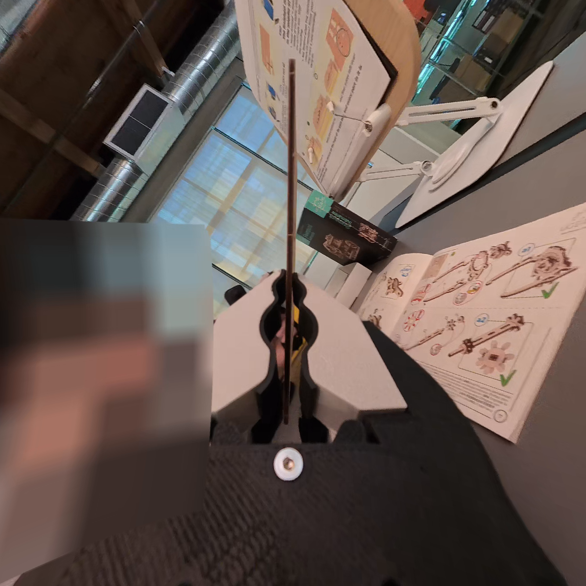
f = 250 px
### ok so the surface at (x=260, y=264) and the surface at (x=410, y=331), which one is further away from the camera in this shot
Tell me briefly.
The surface at (x=260, y=264) sits farther back.

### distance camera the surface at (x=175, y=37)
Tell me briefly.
Estimated at 2.8 m.

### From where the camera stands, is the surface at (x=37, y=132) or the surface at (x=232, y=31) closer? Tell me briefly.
the surface at (x=37, y=132)

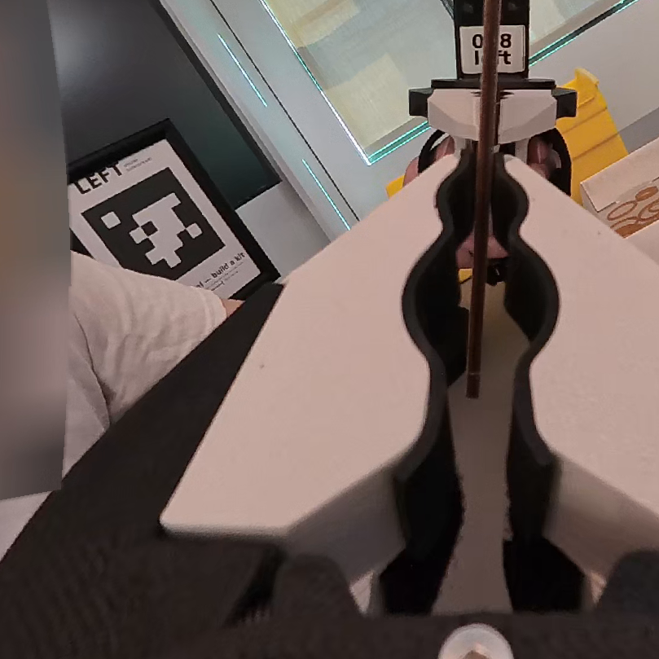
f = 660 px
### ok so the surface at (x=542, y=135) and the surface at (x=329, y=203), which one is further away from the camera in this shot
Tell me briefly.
The surface at (x=329, y=203) sits farther back.

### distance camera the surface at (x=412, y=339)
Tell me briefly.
Estimated at 0.1 m.

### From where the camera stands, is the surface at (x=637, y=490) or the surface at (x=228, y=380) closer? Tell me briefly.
the surface at (x=637, y=490)

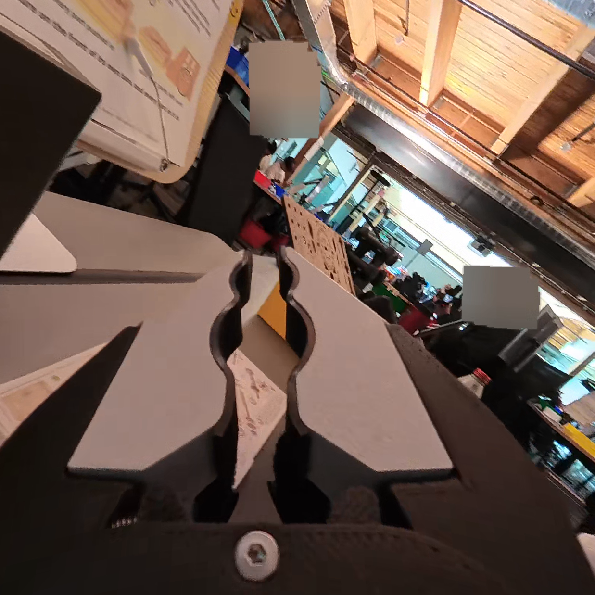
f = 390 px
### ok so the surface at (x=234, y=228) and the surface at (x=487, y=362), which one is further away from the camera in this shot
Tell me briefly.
The surface at (x=487, y=362) sits farther back.

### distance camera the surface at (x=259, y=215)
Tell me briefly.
Estimated at 4.9 m.

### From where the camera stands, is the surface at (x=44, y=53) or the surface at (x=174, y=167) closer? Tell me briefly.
the surface at (x=44, y=53)

